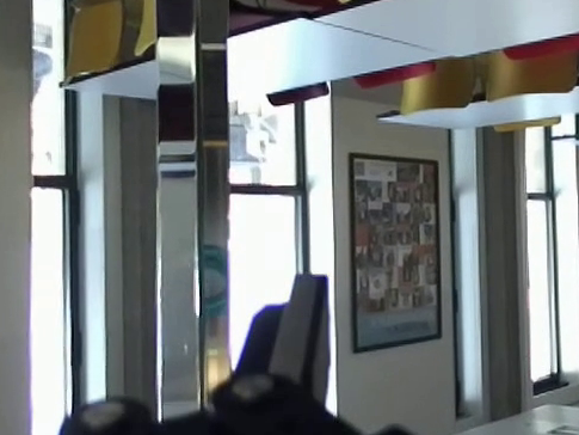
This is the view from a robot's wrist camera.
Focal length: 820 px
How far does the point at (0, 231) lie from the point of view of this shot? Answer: 144.5 inches.
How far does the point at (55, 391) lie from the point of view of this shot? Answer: 161.3 inches.
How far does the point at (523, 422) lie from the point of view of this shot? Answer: 185.1 inches.
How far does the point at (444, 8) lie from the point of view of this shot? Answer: 91.2 inches.
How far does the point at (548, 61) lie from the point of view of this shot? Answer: 135.9 inches.
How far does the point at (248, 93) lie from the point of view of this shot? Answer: 142.7 inches.
